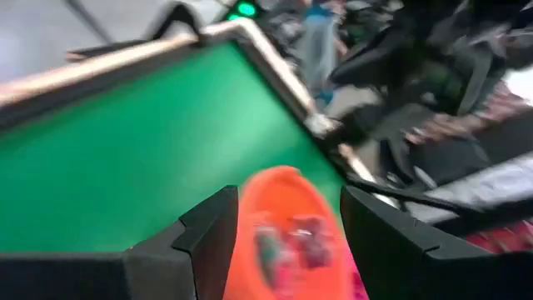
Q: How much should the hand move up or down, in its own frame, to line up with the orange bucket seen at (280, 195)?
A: 4.3 in down
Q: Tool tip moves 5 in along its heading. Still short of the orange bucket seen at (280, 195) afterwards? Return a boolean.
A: True
